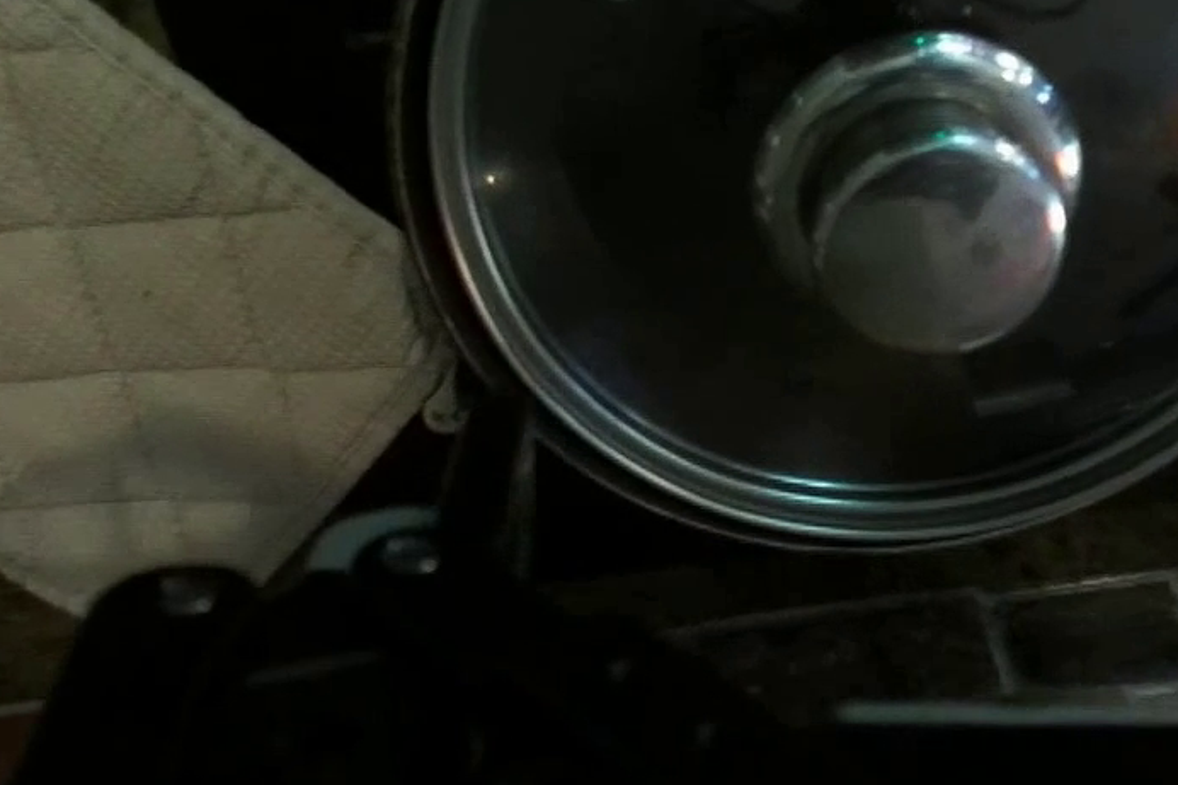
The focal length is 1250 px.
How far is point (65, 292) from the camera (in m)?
0.366
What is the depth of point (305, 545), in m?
0.415
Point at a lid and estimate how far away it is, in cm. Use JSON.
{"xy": [925, 43], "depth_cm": 22.0}
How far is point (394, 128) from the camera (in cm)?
23.8
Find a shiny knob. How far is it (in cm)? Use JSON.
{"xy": [916, 167], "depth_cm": 19.9}
